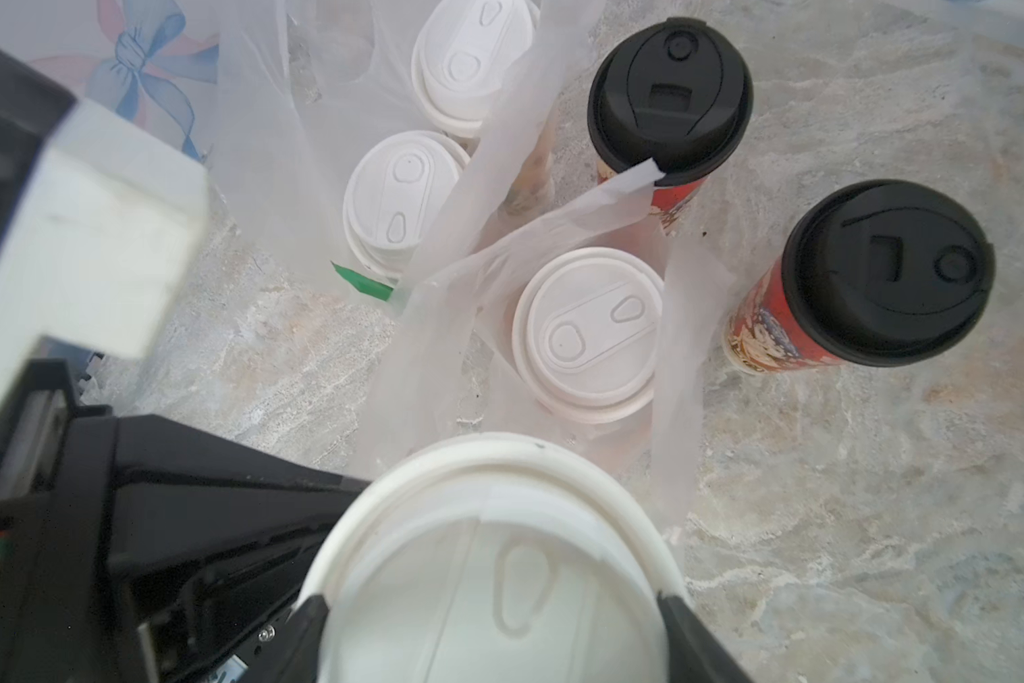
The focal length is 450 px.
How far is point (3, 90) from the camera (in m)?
0.057
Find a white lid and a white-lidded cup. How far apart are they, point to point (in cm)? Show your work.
White lid: pixel (584, 340), depth ≈ 24.7 cm
White-lidded cup: pixel (404, 178), depth ≈ 27.2 cm
Offset in the image plane ≈ 13.8 cm
Depth offset = 27.2 - 24.7 = 2.5 cm
Distance = sqrt(offset in the image plane^2 + depth offset^2) = sqrt(13.8^2 + 2.5^2) = 14.0 cm
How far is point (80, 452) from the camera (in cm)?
10.7
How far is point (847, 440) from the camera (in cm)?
37.3
